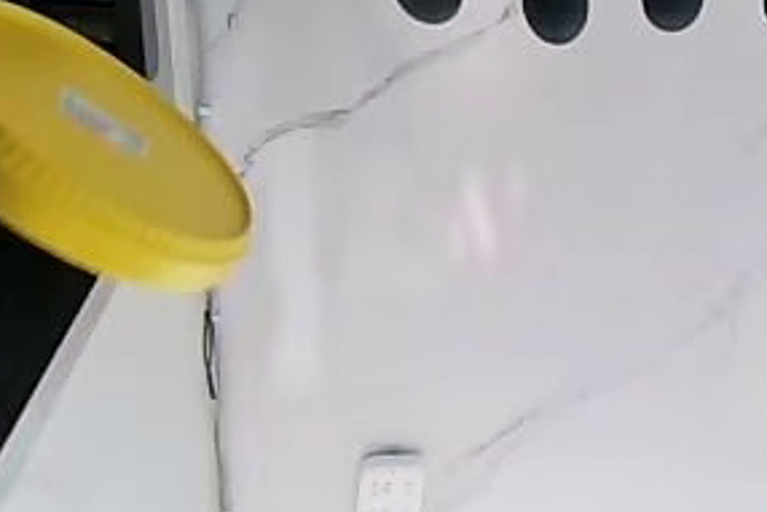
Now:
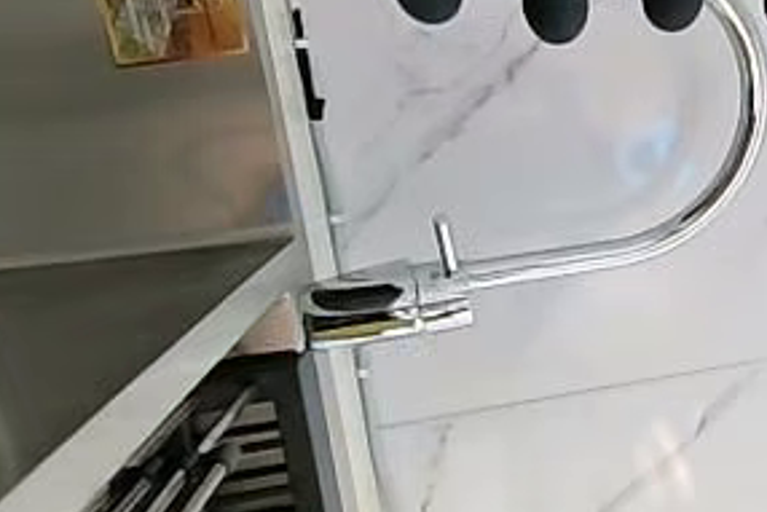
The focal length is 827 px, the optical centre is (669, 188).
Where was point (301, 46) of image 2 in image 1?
out of view
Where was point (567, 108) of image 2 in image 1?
out of view
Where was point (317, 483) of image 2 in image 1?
out of view
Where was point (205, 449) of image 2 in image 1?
out of view
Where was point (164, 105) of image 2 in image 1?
out of view
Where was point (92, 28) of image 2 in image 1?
out of view
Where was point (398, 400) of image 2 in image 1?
out of view
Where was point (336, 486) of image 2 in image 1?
out of view
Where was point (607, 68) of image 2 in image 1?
out of view
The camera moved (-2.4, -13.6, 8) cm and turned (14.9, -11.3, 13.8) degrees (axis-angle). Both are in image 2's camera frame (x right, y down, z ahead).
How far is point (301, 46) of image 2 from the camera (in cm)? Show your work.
Same point in image 1: out of view, so can't triangulate
Estimated depth ≈ 59.6 cm
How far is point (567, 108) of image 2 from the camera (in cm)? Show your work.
Same point in image 1: out of view, so can't triangulate
Estimated depth ≈ 64.1 cm
